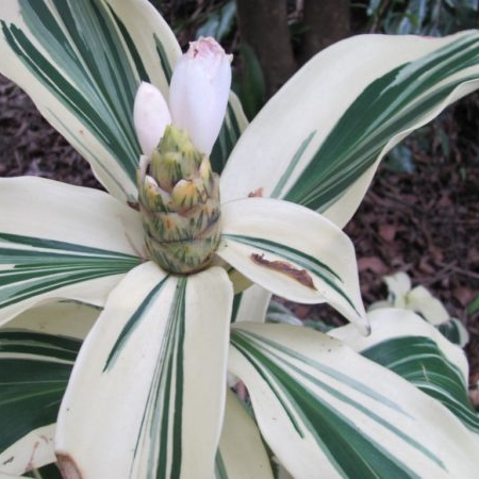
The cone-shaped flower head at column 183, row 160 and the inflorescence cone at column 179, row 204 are 1.9 cm apart.
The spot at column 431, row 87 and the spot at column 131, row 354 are 19.1 cm apart.
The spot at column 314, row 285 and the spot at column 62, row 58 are 16.9 cm apart.
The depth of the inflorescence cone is 38.3 cm.
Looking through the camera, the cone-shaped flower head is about 38.0 cm away.
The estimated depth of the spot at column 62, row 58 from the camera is 43.8 cm.
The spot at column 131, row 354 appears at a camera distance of 36.3 cm.
